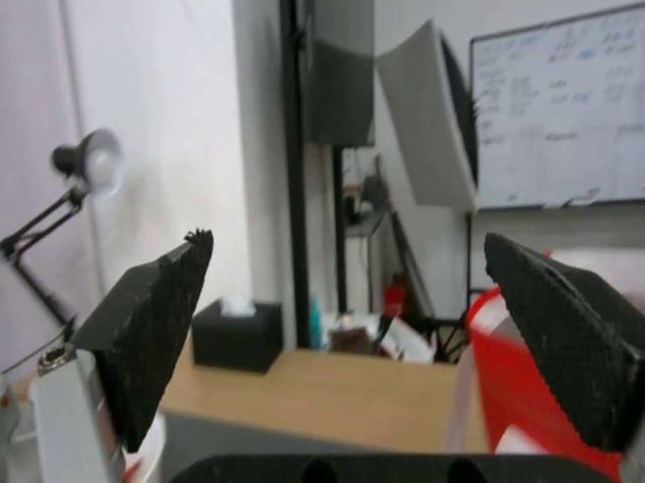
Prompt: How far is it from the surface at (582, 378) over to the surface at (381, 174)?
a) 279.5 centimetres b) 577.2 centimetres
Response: a

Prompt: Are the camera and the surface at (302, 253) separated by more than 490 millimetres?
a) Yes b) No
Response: a

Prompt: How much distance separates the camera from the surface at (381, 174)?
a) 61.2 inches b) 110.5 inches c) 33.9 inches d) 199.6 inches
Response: b

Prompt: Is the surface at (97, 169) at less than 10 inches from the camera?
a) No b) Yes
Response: a

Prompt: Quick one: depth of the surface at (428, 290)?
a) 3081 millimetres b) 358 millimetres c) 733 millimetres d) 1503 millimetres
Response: a

